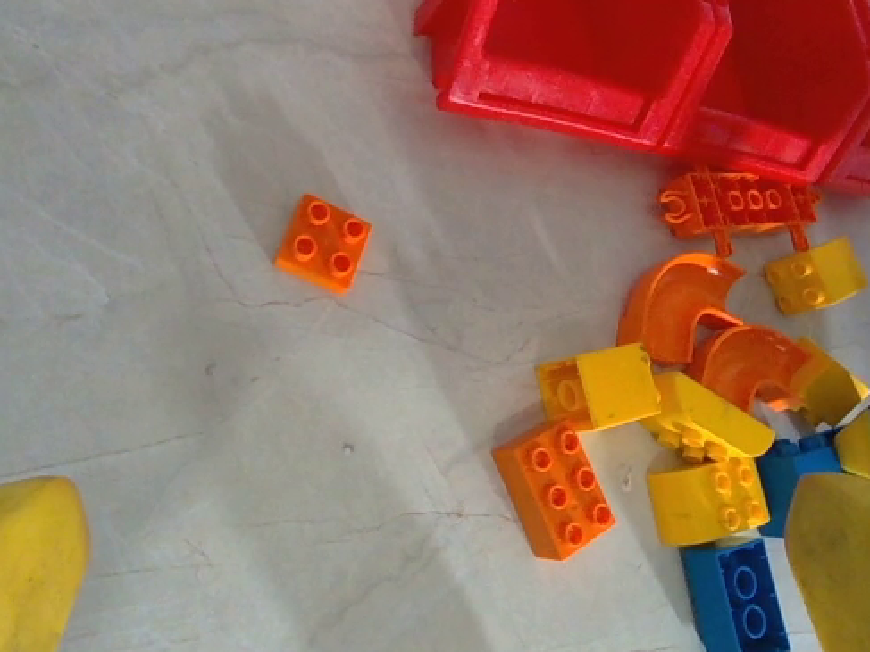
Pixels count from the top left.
Is the lone orange brick at (324, 242) sitting left or right of the fingertips?
=> Left.
Along the gripper's pointing direction, how far is the fingertip plane from the lone orange brick at (324, 242)? Round it.
=> 7 in.
